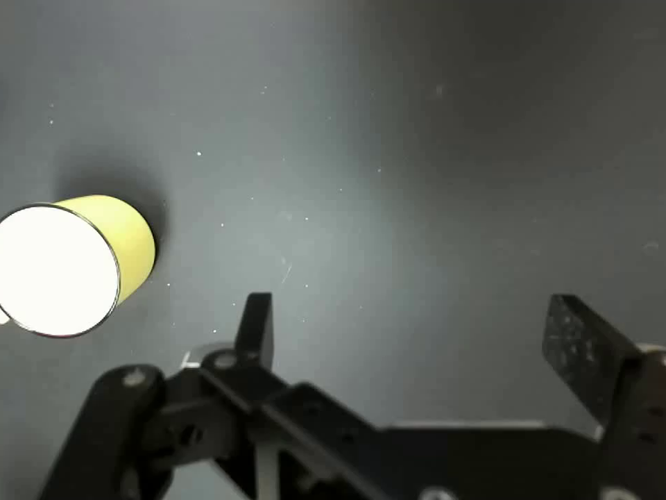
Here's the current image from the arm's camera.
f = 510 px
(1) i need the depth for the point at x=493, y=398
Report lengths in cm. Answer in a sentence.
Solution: It's 45.5 centimeters away.
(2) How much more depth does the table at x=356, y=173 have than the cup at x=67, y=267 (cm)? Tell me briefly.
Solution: About 6.7 centimeters further away.
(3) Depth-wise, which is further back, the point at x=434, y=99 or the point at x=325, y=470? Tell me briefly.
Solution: the point at x=434, y=99
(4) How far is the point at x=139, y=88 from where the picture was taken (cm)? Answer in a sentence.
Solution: It's roughly 39.6 centimeters from the lens.
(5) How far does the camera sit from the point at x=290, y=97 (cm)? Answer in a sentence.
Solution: The point at x=290, y=97 sits about 39.6 centimeters away.
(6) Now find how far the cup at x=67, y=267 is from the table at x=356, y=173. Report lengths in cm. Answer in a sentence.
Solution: I get 22.3 centimeters.
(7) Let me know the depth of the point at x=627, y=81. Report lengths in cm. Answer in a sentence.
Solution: The point at x=627, y=81 sits about 38.8 centimeters away.
